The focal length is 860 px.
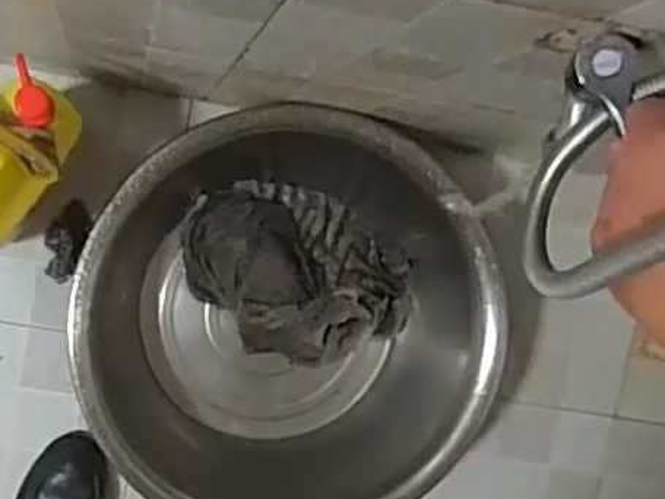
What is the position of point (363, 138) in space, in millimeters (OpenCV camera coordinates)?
(24, -112, 913)

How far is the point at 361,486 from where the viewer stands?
41.38 inches

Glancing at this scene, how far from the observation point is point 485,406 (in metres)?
0.964

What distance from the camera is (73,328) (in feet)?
2.786

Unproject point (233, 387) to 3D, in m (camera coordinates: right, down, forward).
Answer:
(-0.125, 0.168, 1.035)

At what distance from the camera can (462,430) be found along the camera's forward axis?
3.163ft

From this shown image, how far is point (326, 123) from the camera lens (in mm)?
907

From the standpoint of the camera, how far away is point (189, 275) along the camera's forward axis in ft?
3.310

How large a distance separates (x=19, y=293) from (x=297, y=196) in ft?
1.140

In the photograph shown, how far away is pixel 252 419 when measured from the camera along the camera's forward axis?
103.9 cm

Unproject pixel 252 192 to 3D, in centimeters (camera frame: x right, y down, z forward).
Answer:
(-10.1, -6.5, 102.0)

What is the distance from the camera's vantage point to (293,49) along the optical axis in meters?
0.681

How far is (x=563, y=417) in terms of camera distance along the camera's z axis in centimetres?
127.4
